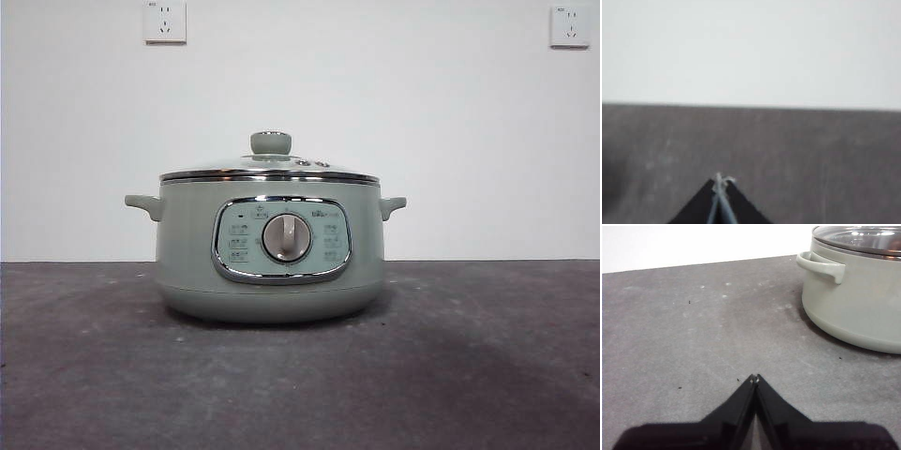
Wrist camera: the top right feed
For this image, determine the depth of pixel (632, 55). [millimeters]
Roughly 757 millimeters from the viewpoint.
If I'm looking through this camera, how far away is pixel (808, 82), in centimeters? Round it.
About 79 centimeters from the camera.
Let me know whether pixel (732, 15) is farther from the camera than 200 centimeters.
no
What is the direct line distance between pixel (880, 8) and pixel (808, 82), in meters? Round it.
I'd say 0.20 meters.
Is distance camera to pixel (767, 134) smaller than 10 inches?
no
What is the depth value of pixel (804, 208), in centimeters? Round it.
It's about 48 centimeters away.
